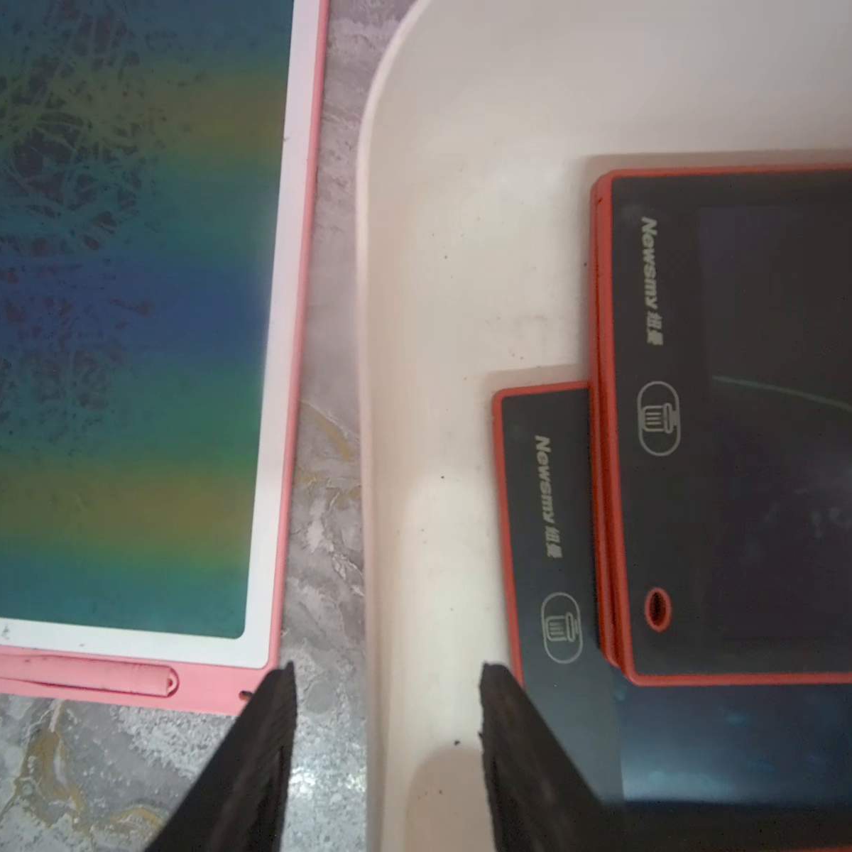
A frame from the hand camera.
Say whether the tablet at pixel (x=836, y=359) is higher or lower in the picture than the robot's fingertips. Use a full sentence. The tablet at pixel (x=836, y=359) is higher in the picture.
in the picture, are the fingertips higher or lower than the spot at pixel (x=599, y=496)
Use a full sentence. In the picture, the fingertips appear lower than the spot at pixel (x=599, y=496).
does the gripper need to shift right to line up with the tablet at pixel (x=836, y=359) Yes.
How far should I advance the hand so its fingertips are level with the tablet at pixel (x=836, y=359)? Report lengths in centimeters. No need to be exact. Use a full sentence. Projected onto the approach axis, the distance from the fingertips to the tablet at pixel (x=836, y=359) comes to 7 cm.
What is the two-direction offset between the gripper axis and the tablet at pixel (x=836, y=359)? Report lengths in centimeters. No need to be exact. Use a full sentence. To center the tablet at pixel (x=836, y=359) on the tool axis, the gripper moves 13 cm right and 4 cm up.
